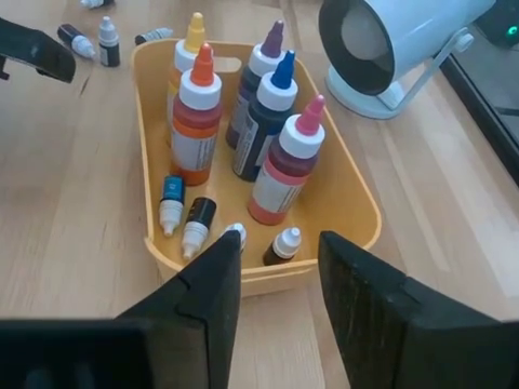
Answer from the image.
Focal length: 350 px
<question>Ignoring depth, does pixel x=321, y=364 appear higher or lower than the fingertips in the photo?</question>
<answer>Pixel x=321, y=364 is lower in the photo.</answer>
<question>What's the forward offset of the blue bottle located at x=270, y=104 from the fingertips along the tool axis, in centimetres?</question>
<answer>Roughly 16.5cm ahead of the tips.</answer>
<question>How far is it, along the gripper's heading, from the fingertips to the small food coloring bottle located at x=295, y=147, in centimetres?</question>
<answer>12.9cm or so.</answer>
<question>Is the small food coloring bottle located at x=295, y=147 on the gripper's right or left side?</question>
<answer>For the small food coloring bottle located at x=295, y=147, it's right.</answer>
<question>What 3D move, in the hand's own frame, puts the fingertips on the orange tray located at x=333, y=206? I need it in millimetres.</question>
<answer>The fingertips will meet the orange tray located at x=333, y=206 after a gripper-frame move of 52mm right, 46mm down and 151mm forward.</answer>
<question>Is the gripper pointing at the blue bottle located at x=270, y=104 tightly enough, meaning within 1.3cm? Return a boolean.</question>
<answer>false</answer>
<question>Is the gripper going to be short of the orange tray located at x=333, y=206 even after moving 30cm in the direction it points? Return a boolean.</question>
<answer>false</answer>
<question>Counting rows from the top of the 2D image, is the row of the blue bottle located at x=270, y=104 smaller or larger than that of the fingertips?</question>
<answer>The row number is smaller for the blue bottle located at x=270, y=104.</answer>
